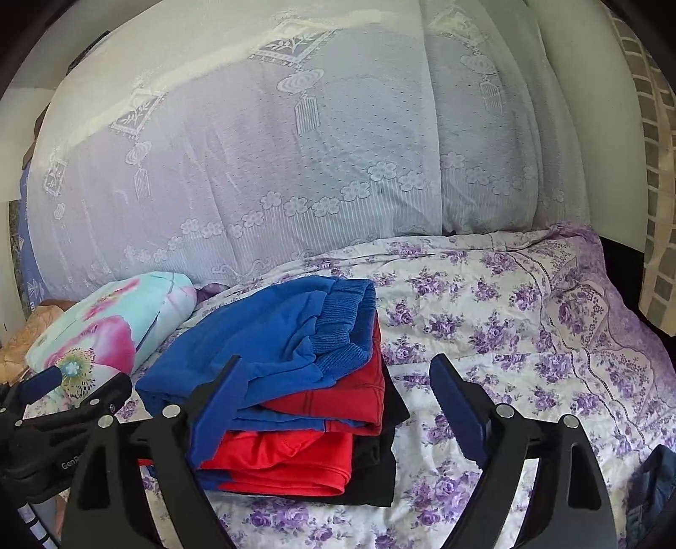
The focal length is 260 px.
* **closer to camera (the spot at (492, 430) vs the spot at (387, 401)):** the spot at (492, 430)
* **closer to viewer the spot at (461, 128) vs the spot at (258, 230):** the spot at (461, 128)
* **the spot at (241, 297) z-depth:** 49.3 cm
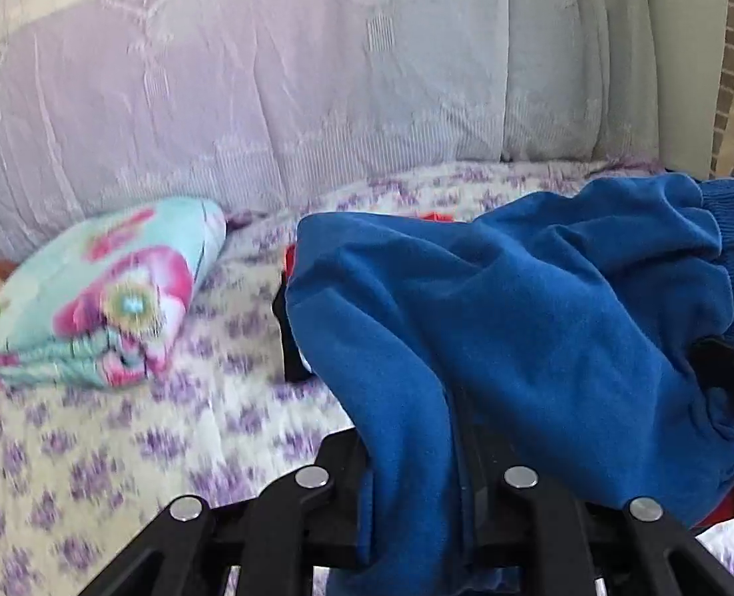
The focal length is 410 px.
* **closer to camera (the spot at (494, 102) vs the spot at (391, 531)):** the spot at (391, 531)
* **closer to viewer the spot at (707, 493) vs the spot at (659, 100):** the spot at (707, 493)
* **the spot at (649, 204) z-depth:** 12.2 cm
